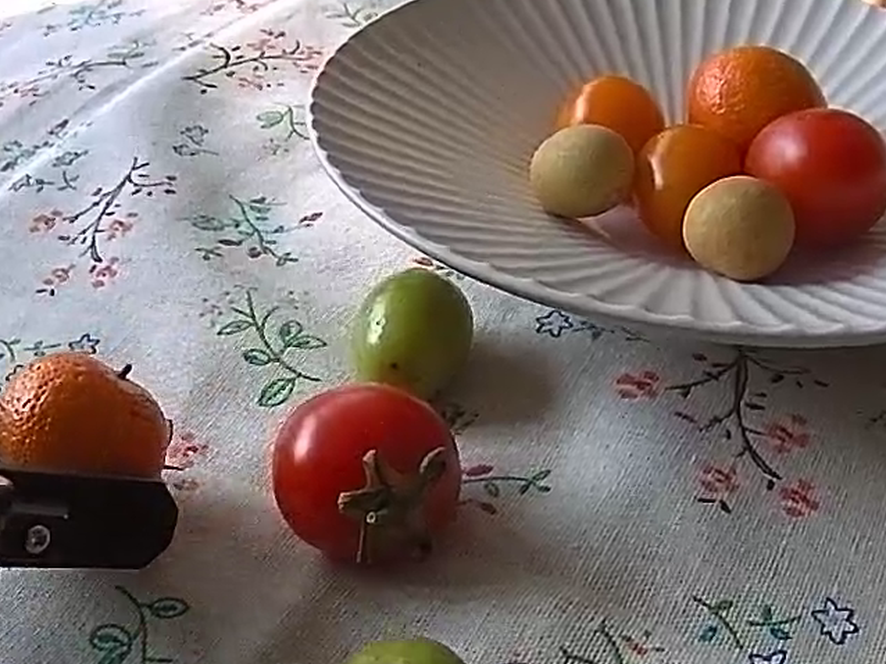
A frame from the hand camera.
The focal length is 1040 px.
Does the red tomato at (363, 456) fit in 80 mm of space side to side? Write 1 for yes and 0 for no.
1
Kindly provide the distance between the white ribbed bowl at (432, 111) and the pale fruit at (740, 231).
98 mm
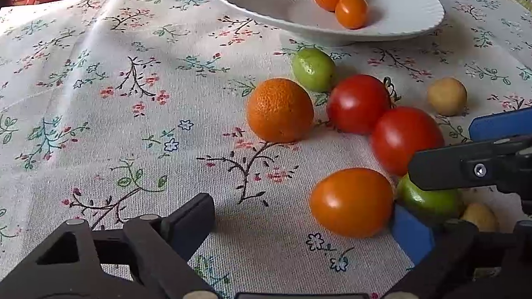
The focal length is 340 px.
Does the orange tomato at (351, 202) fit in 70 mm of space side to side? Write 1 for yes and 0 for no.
1
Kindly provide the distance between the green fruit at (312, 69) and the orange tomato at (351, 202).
102 mm
